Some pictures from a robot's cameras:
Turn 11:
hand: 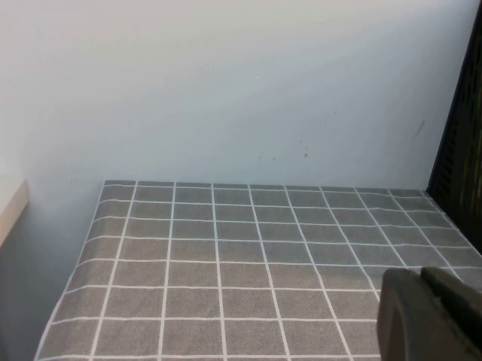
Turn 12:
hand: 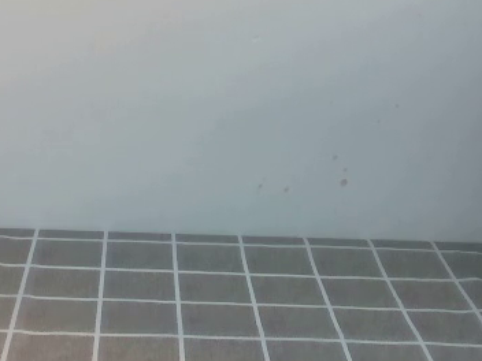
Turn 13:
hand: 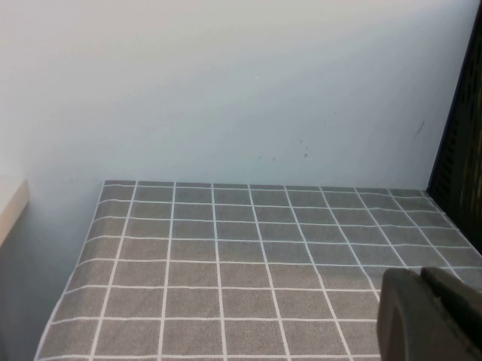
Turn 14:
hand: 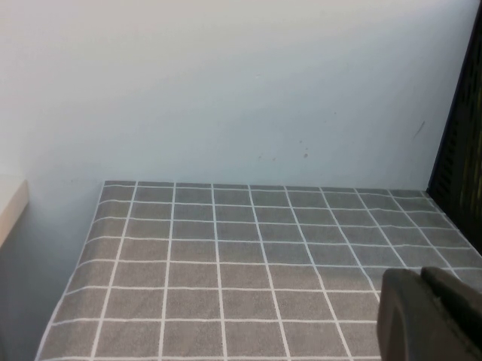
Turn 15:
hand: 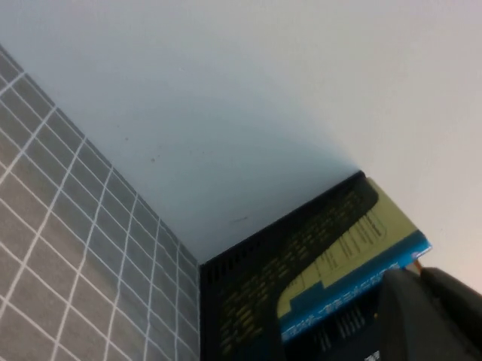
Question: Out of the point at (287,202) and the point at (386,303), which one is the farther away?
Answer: point at (287,202)

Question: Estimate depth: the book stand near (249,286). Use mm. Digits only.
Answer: 553

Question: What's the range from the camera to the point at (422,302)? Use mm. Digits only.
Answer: 91

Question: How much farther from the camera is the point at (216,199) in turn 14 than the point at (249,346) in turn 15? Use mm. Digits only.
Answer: 74

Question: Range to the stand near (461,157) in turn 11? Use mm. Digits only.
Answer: 540

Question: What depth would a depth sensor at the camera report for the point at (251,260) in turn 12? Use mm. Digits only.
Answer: 553

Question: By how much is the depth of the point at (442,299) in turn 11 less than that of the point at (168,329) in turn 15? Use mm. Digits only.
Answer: 374

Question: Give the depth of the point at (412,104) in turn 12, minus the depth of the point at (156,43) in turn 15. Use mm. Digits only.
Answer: 74

